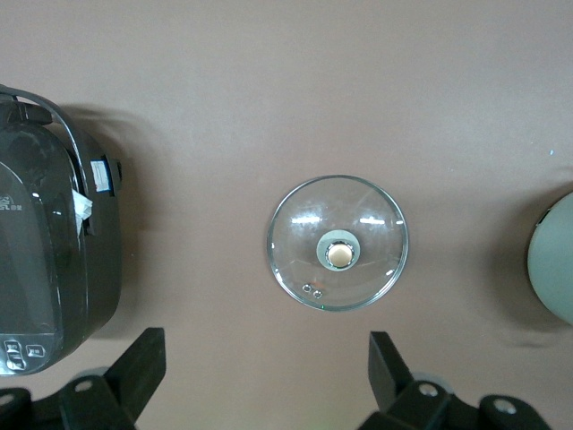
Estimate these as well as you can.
| the lid at column 337, row 239 offset from gripper (L/R) | 8.6 centimeters right |
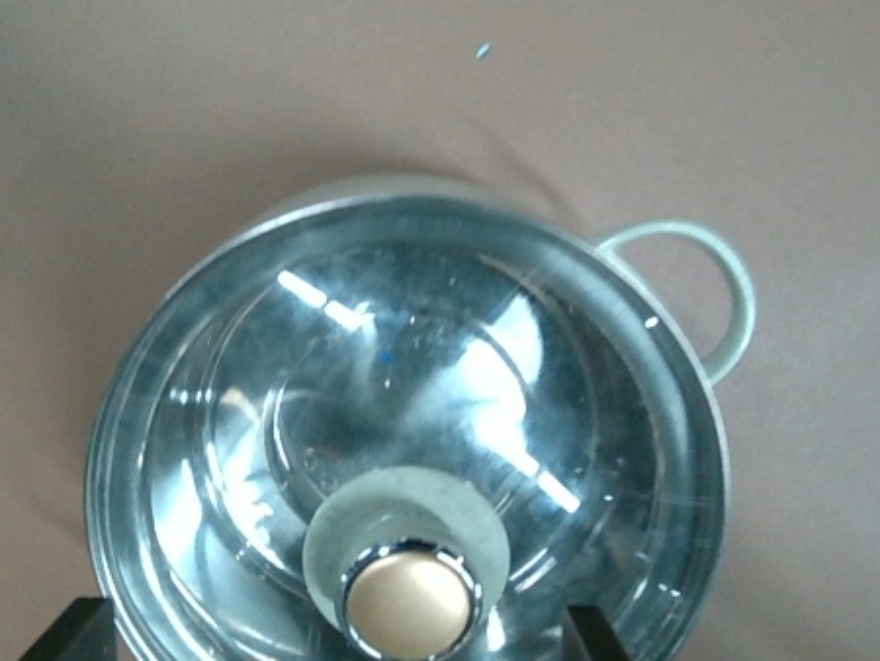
| the lid at column 423, row 380 offset from gripper (L/R) | 2.7 centimeters right |
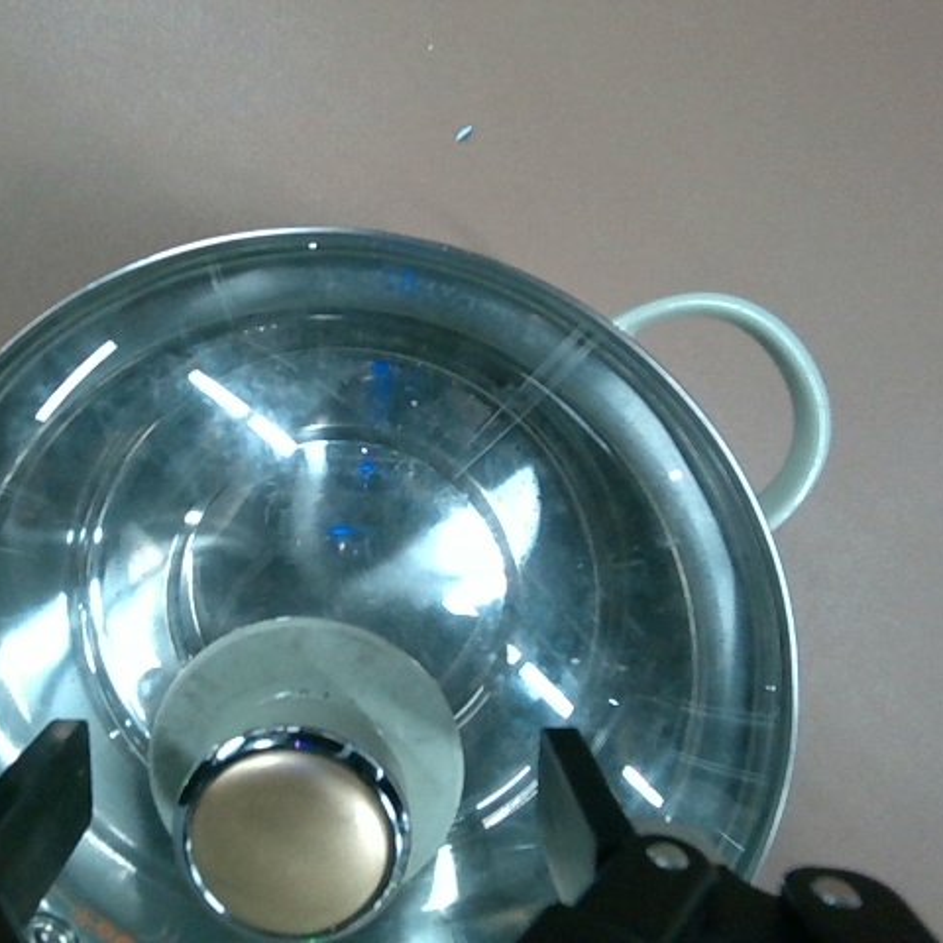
| the lid at column 378, row 433 offset from gripper (L/R) | 1.5 centimeters right |
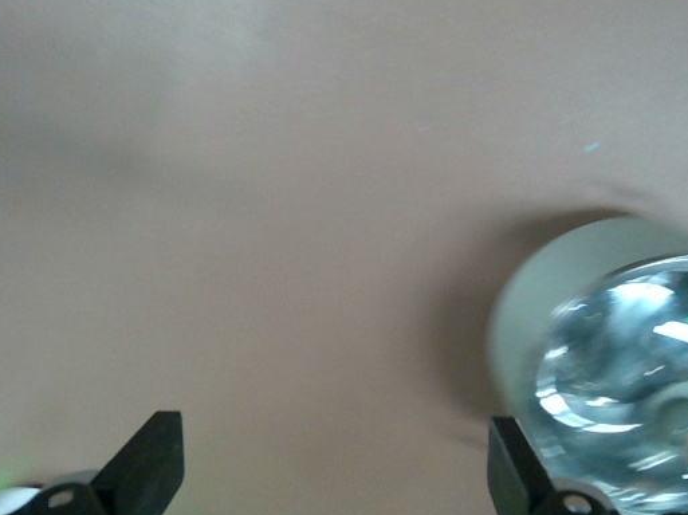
| the lid offset from gripper (L/R) | 22.9 centimeters right |
